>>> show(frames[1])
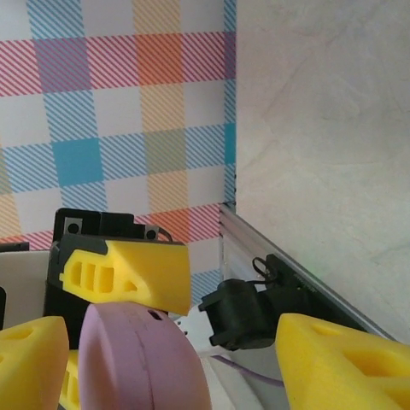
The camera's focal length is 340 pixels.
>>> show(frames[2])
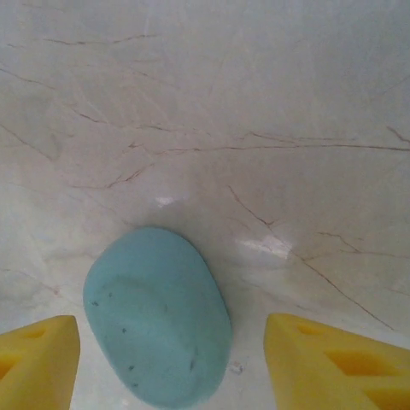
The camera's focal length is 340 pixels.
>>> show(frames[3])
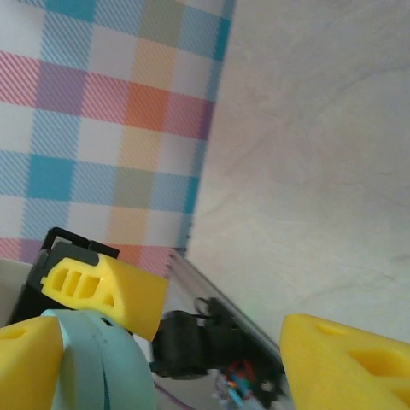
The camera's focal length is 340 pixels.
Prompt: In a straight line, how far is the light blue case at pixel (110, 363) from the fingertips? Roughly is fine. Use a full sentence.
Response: The distance separating the light blue case at pixel (110, 363) from the fingertips is 0.02 m.

